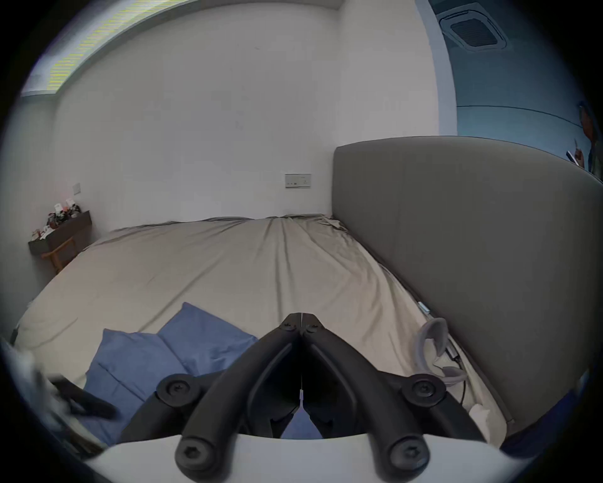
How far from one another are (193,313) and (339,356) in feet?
1.69

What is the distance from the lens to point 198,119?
2.840 feet

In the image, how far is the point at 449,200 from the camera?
1.128ft

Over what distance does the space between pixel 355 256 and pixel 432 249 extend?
369 mm

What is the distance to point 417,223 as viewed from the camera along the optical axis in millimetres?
473

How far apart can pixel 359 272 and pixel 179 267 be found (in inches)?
28.54

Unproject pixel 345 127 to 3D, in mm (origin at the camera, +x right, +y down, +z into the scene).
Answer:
(315, -804, 1069)

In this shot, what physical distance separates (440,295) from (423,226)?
20.7cm

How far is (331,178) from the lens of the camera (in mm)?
1220

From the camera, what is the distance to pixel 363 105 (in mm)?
1001

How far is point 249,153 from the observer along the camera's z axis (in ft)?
3.44

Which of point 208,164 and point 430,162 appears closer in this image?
point 430,162

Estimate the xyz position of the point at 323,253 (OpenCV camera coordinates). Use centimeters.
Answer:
(9.9, 5.0, 77.1)

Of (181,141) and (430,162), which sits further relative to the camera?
(181,141)

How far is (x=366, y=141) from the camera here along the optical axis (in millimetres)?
717

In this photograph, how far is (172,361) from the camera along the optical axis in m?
0.28

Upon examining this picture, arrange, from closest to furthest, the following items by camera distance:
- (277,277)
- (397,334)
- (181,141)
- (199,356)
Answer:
(199,356)
(397,334)
(277,277)
(181,141)

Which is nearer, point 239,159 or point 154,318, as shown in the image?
point 154,318

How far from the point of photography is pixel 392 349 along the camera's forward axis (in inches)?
13.43

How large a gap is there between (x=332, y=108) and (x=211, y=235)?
1.14 m

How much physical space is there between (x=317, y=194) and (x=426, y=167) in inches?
35.44

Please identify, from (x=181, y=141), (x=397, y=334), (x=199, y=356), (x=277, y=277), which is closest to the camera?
(x=199, y=356)

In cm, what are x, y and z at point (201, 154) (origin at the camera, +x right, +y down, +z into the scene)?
(-66.2, -58.2, 97.8)
